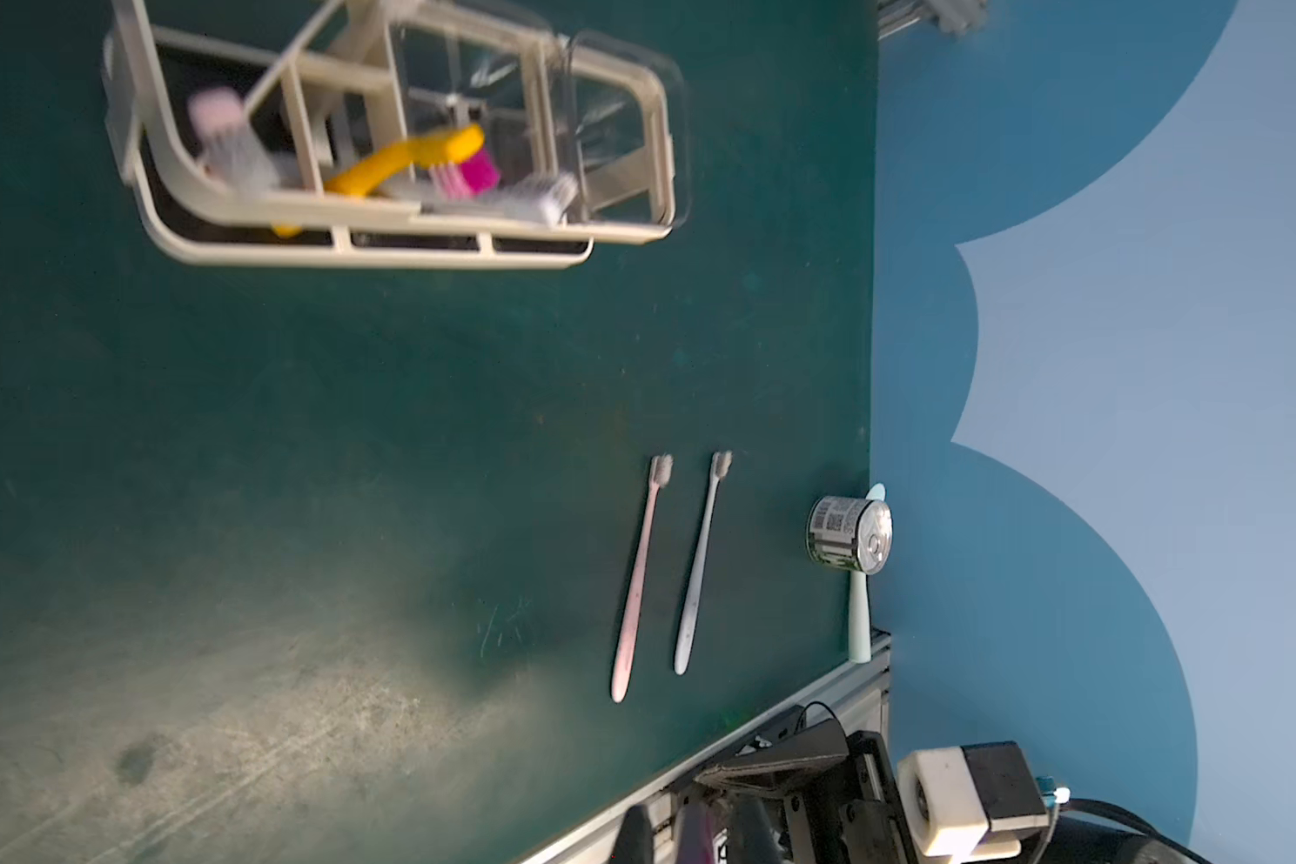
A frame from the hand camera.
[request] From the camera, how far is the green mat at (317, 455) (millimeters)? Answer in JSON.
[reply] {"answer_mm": 303}
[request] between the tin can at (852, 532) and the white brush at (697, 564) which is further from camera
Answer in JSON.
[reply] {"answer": "tin can"}
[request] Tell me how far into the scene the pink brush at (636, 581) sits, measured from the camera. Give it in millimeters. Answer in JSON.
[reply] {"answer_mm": 461}
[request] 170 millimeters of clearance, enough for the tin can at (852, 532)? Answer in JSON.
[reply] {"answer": true}
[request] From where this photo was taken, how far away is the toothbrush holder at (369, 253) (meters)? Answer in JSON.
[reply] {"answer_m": 0.297}
